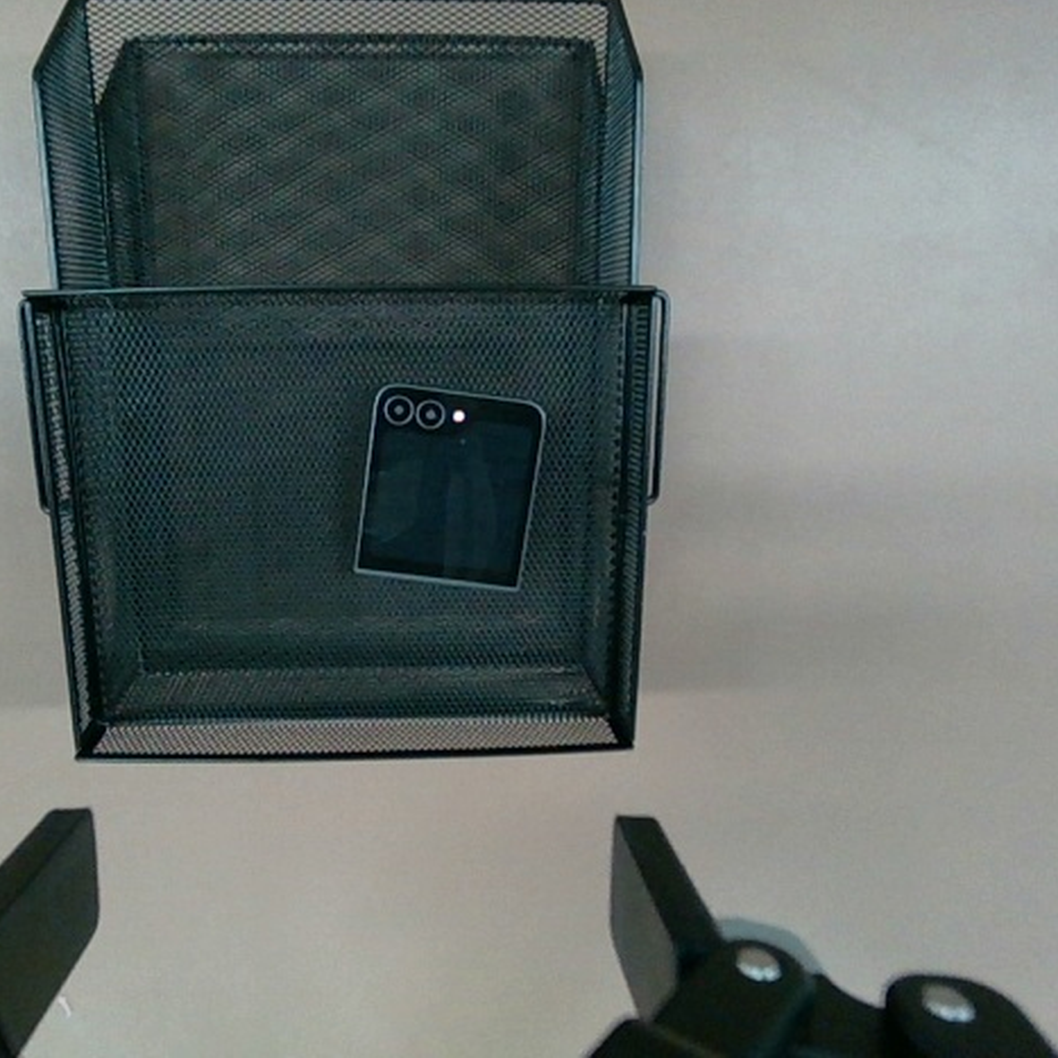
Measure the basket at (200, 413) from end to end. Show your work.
True span ≈ 25.1 cm
Edge pixels: (52, 525), (644, 518)
Span in pixels = √((644 − 52)² + (525 − 518)²) = 592 px
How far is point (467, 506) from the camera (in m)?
0.371
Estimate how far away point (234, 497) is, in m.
0.501
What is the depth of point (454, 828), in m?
0.564
